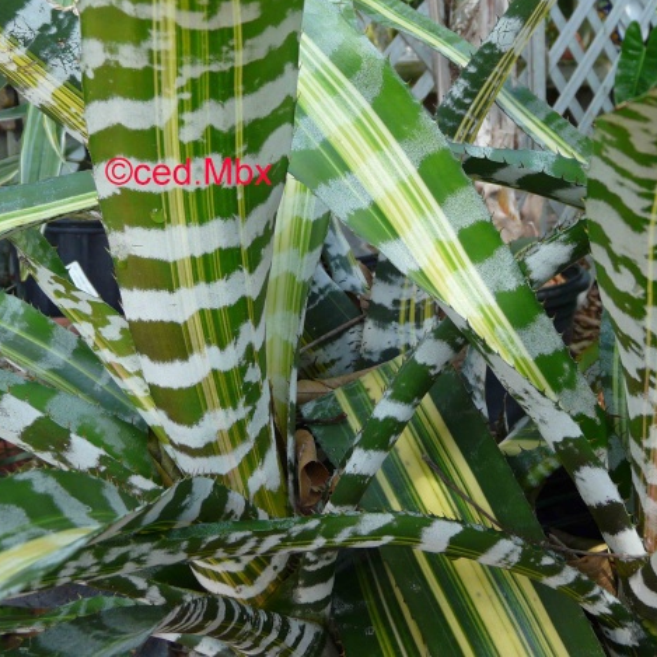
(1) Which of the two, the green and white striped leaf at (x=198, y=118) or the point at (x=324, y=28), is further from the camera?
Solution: The point at (x=324, y=28)
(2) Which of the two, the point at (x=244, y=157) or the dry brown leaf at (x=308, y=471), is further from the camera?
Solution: The dry brown leaf at (x=308, y=471)
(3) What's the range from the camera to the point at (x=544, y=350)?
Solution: 0.666m
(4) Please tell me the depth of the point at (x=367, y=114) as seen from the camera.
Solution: 0.678m
